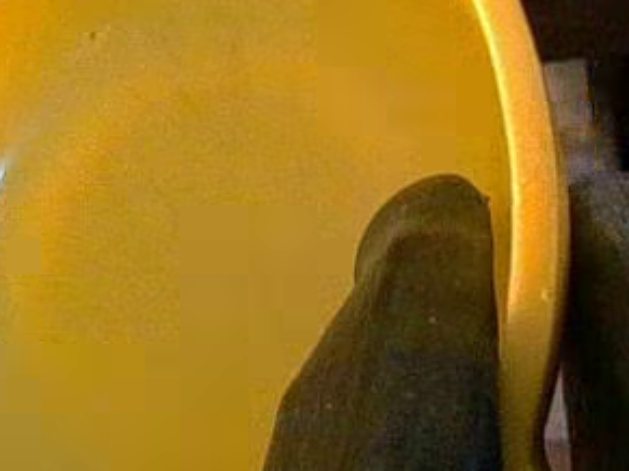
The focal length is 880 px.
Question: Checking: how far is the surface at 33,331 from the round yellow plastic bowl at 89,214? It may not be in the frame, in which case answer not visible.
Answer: 2.1 cm

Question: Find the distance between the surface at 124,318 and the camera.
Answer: 14.4 cm

